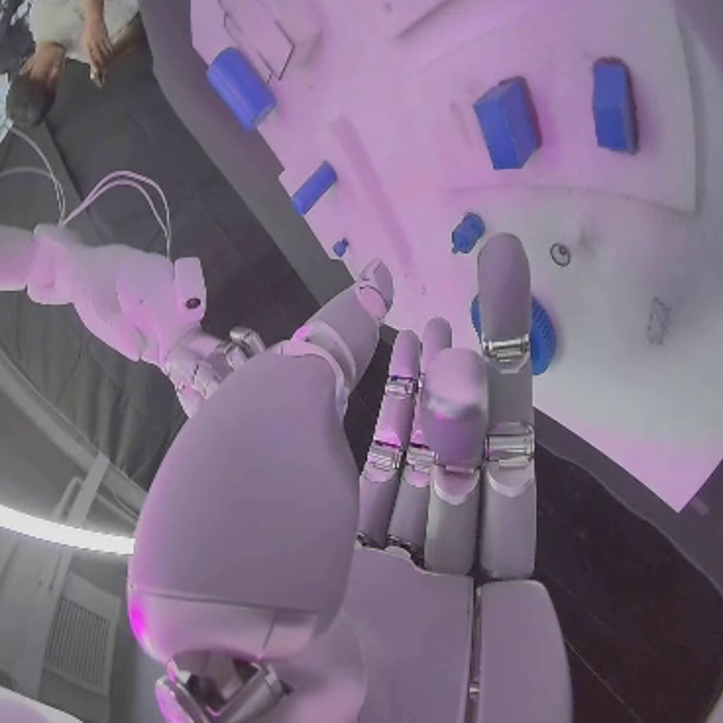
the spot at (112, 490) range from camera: 163cm
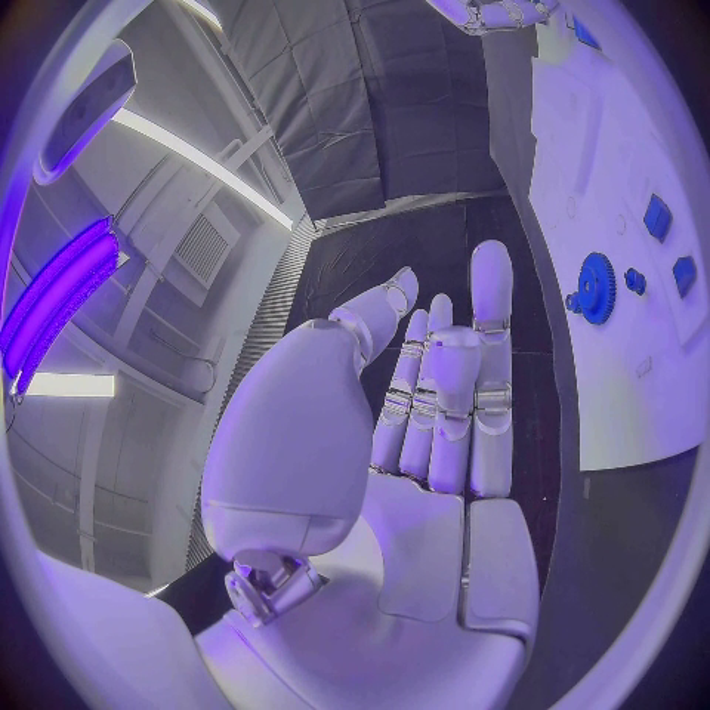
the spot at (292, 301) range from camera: 115cm
